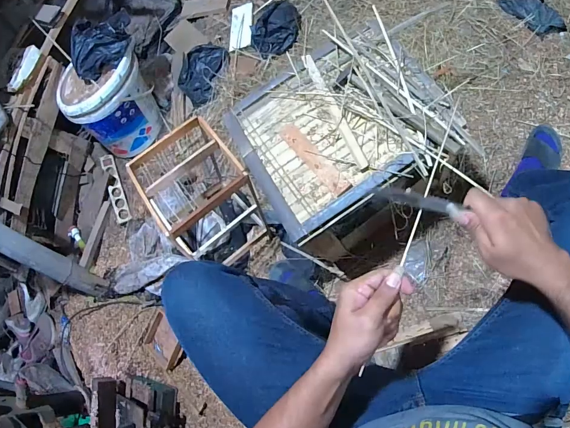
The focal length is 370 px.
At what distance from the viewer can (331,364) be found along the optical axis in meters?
0.38

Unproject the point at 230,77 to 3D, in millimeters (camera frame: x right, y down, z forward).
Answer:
(-201, -458, 1210)

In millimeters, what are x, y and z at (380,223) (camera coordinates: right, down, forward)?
(251, 27, 954)

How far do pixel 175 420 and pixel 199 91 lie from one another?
3.565 ft

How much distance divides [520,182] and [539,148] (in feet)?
0.49

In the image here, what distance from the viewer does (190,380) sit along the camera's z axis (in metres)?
1.02

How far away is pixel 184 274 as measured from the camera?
556mm

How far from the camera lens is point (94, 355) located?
1032mm

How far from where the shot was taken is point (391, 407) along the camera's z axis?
46.0 centimetres

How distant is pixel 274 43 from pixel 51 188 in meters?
1.09

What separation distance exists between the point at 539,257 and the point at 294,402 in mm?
317

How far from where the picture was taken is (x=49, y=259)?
0.97 meters

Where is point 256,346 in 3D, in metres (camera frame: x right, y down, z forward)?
(-0.046, 0.188, 0.509)

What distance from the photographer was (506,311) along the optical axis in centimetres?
46.4

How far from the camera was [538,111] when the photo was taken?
0.86m

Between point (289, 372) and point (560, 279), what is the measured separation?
0.39 meters

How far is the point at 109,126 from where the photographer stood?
1.11 meters
